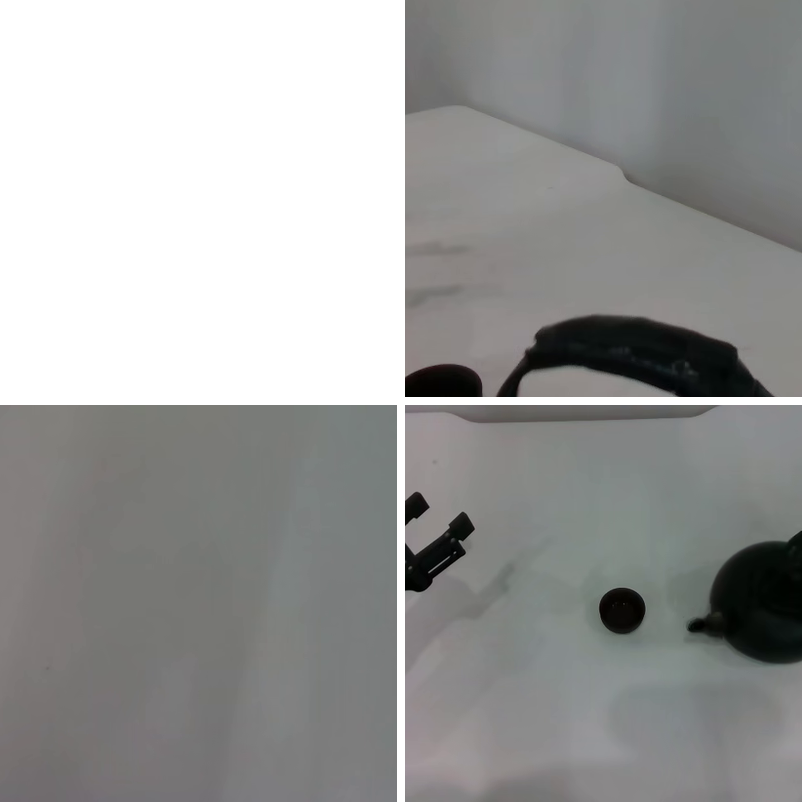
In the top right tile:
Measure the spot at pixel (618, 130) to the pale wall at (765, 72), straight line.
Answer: 23.3 cm
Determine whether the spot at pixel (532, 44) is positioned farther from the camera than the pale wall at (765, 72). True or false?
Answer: True
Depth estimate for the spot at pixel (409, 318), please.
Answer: 45.1 cm
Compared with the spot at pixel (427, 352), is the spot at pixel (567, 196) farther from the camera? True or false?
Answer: True
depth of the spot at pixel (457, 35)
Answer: 95.1 cm
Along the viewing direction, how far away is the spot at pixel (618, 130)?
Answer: 71.8 cm
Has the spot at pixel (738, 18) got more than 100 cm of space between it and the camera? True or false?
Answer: False
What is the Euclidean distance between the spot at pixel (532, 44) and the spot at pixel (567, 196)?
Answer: 26.3 cm
